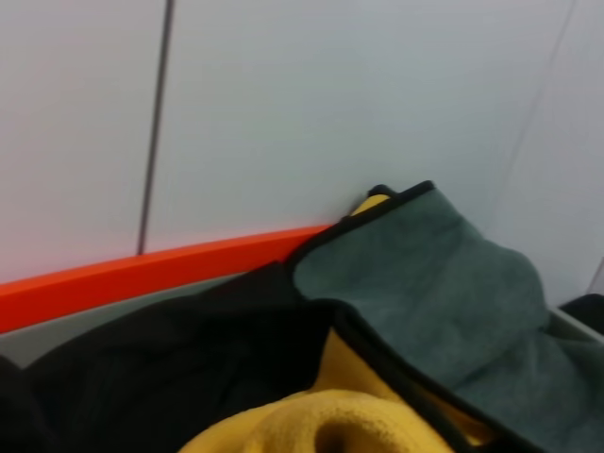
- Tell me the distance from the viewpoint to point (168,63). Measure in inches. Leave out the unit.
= 11.3
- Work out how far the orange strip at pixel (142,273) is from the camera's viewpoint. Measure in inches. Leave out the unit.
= 13.1
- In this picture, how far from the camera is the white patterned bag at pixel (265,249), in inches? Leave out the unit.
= not in this picture
